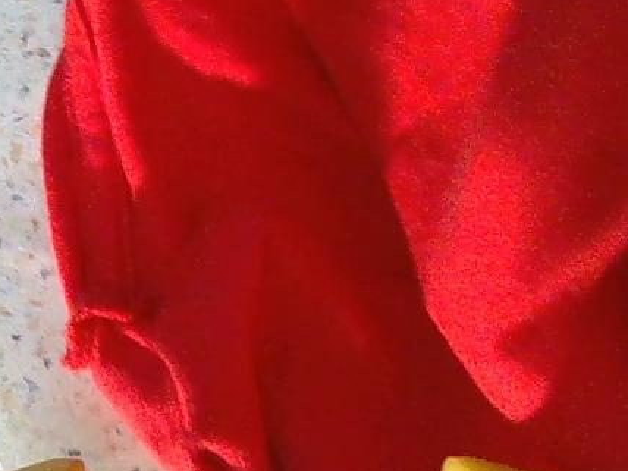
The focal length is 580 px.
Point x=2, y=31: less than 200 millimetres from camera?

yes

Please determine how far apart point x=34, y=90 and point x=60, y=87 are. Use mm.

8 millimetres

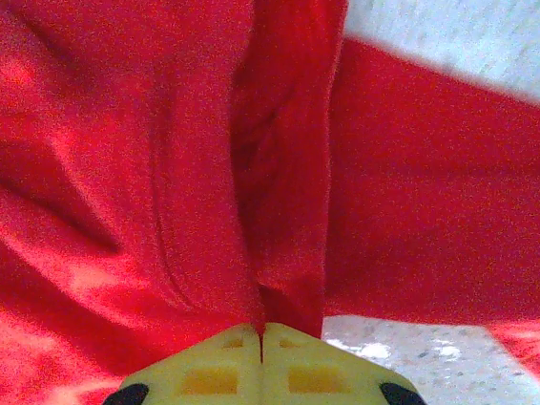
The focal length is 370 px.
Point x=200, y=135: less than 100 millimetres from camera?

no

Please determine how far apart point x=326, y=265 and point x=68, y=318 are. Use mm.

115 millimetres

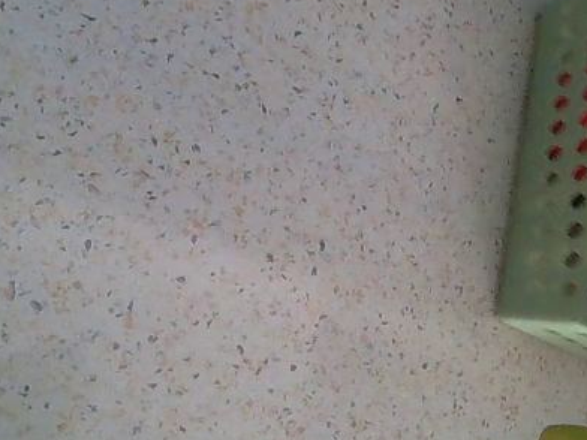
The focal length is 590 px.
Point x=122, y=39: less than 110 millimetres from camera?

no

Please determine how far apart point x=104, y=11 and point x=122, y=39 are. Use mm.

11 millimetres

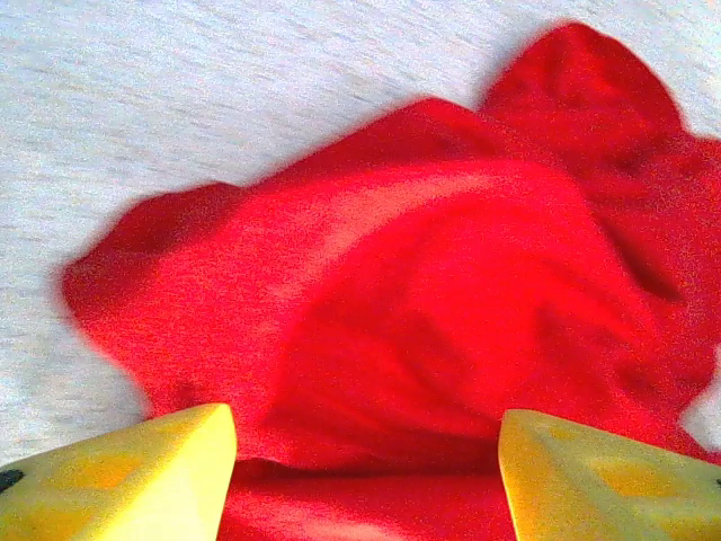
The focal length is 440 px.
Point x=152, y=69: less than 100 millimetres from camera?

no

Please determine how far apart point x=6, y=136 and point x=152, y=69 are. Use mm.

67 millimetres

